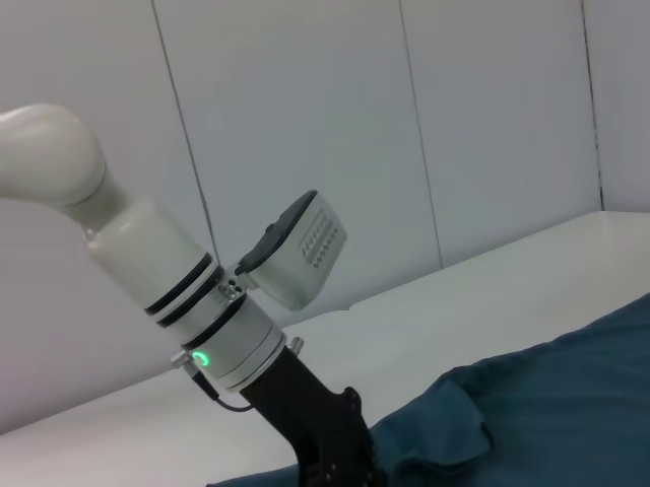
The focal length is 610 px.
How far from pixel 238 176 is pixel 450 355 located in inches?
15.60

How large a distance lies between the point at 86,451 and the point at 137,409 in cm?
9.1

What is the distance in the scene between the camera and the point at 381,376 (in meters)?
0.716

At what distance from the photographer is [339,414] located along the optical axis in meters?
0.442

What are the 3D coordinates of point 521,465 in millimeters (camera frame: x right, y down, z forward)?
(154, 178, 500)

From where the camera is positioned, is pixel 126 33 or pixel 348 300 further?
pixel 348 300

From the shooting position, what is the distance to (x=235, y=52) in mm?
865

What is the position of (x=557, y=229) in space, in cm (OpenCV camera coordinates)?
(43.4, -3.0, 118.7)

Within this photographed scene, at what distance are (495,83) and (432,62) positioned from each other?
138 millimetres

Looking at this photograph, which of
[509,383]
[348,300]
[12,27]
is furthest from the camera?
[348,300]

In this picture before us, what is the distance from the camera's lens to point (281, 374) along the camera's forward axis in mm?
435

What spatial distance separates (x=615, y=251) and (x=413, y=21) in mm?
489

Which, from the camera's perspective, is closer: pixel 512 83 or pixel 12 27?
pixel 12 27

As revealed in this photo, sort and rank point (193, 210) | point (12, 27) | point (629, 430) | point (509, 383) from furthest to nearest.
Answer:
1. point (193, 210)
2. point (12, 27)
3. point (509, 383)
4. point (629, 430)

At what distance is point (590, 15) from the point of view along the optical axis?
1.126 m

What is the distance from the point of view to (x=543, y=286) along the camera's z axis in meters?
0.902

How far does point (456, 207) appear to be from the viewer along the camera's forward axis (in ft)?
3.572

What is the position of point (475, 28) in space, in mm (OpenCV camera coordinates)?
(242, -362, 1035)

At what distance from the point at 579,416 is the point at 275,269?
319mm

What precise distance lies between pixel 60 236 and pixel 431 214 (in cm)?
58.7

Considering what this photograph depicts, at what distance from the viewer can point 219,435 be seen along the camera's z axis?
2.152 ft

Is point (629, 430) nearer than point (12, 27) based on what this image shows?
Yes

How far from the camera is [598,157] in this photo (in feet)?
4.028
